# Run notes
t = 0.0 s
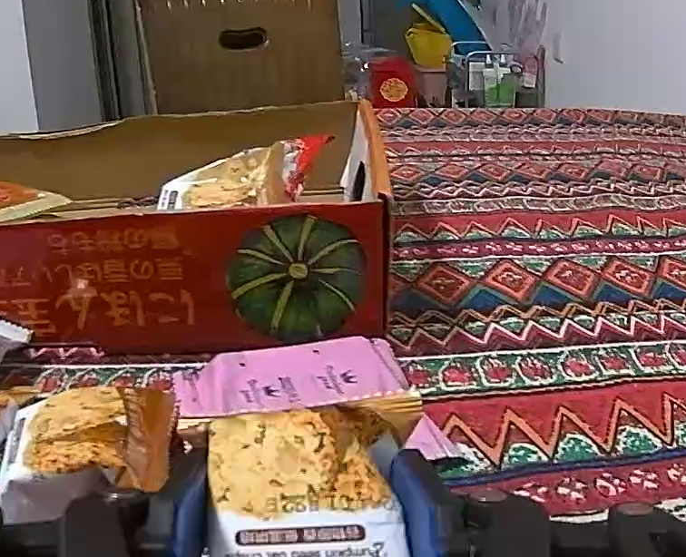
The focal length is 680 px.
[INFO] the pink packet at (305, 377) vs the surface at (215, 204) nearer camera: The pink packet at (305, 377)
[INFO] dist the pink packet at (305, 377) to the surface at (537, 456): 8.8 cm
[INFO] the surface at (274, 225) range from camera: 26.8 cm
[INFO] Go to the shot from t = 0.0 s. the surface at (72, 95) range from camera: 306.3 cm
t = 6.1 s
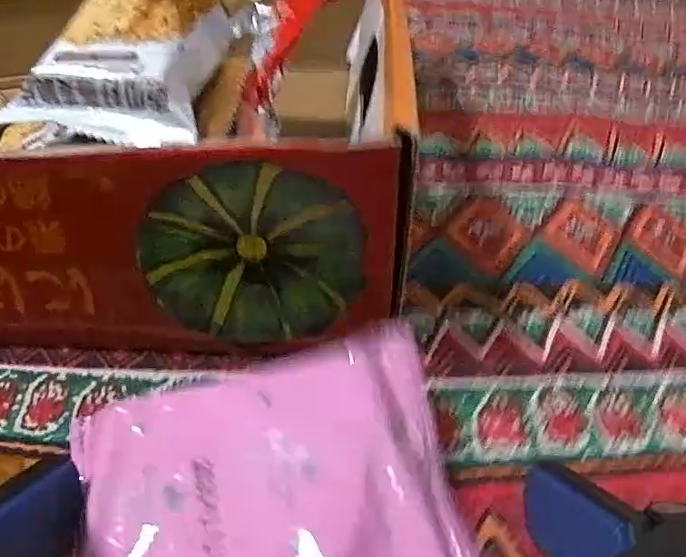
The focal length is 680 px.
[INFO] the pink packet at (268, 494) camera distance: 11.8 cm
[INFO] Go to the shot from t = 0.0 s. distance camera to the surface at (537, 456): 22.4 cm
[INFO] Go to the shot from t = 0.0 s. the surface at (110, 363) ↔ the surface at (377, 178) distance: 14.6 cm
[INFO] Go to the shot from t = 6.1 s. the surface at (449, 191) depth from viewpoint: 26.1 cm
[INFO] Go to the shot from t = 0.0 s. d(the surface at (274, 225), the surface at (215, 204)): 6.3 cm
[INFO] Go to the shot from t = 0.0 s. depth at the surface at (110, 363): 29.2 cm
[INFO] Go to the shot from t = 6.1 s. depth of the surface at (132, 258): 16.7 cm
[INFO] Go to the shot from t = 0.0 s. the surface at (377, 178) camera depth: 29.4 cm
